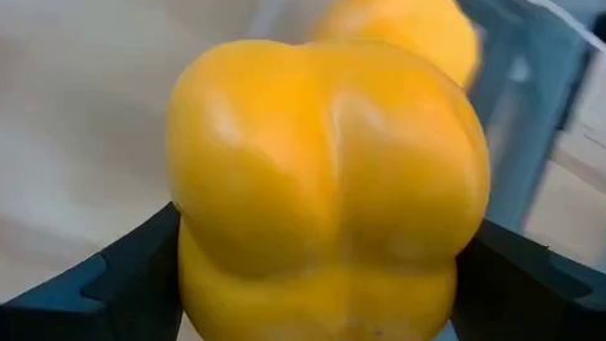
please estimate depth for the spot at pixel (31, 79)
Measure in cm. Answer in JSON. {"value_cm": 18.8}
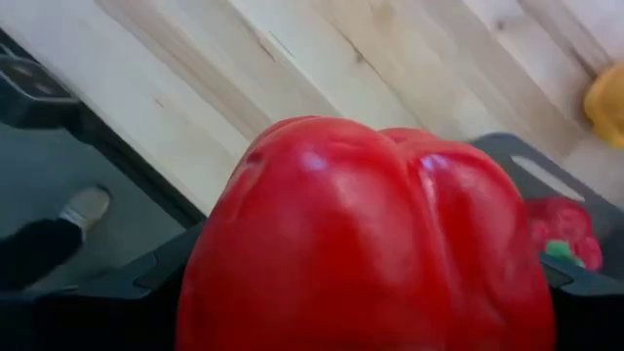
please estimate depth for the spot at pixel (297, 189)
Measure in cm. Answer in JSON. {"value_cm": 6.0}
